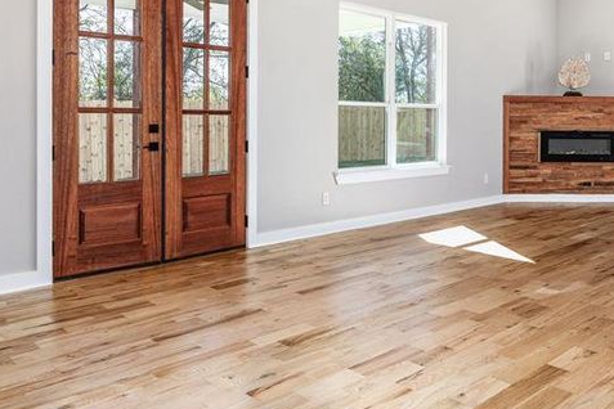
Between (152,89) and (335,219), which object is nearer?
(152,89)

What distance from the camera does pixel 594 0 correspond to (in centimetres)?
772

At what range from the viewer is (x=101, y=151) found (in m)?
4.35

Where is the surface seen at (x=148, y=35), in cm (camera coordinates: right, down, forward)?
(-112, -123, 443)

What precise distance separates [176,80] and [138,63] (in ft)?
0.96

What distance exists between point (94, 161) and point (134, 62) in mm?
748

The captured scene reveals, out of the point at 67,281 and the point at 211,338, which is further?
the point at 67,281

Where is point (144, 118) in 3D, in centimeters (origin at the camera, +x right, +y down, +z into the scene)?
(-114, -63, 449)

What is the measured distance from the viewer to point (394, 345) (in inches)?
114

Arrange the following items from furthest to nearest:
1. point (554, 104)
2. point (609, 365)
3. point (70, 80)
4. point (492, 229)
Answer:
point (554, 104), point (492, 229), point (70, 80), point (609, 365)

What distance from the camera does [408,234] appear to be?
5545 millimetres

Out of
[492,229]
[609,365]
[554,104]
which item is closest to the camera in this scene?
[609,365]

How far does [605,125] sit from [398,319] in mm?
5659

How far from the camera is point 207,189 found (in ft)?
16.0

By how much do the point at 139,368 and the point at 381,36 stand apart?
4419 millimetres

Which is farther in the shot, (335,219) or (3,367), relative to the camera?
(335,219)

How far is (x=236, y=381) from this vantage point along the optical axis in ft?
8.59

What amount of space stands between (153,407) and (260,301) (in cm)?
129

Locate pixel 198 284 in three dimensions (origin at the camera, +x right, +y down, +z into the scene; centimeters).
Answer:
(-67, 50, 410)

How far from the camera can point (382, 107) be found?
6233mm

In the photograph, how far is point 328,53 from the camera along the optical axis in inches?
217

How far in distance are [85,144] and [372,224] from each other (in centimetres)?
283

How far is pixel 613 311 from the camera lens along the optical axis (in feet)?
10.5
